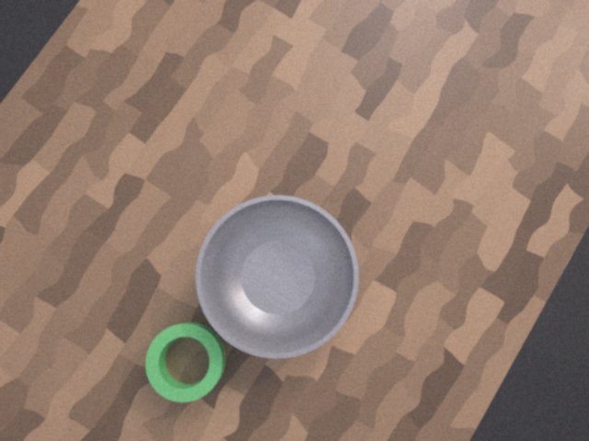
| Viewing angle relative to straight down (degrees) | 9° |
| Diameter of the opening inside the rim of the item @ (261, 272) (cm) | 9 cm |
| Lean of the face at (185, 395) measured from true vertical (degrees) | 90° |
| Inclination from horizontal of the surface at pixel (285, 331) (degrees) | 41° |
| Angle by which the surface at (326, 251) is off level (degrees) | 41° |
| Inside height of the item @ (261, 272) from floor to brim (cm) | 3 cm |
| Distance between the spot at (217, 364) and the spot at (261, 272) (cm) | 7 cm |
